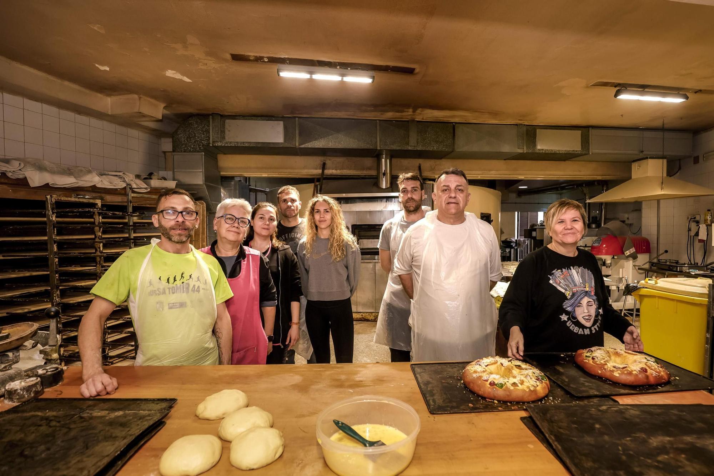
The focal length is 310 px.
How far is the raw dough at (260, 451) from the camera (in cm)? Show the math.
Edge pixels: (230, 448), (284, 448)
Real span ~ 14.0 cm
Span in pixels = 284 - 230 = 54 px
Distance from the camera = focal length * real span / span in pixels = 310 * 14.0 / 54 = 80.4 cm
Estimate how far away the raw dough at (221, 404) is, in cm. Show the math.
Edge pixels: (196, 416), (245, 393)
Real span ~ 17.5 cm
Span in pixels = sqrt((245 - 196)**2 + (416 - 393)**2) = 54 px
Distance from the camera = focal length * real span / span in pixels = 310 * 17.5 / 54 = 100.5 cm
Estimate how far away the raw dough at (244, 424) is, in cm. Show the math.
Edge pixels: (218, 435), (271, 415)
Real span ~ 16.9 cm
Span in pixels = sqrt((271 - 218)**2 + (435 - 415)**2) = 57 px
Distance from the camera = focal length * real span / span in pixels = 310 * 16.9 / 57 = 91.9 cm
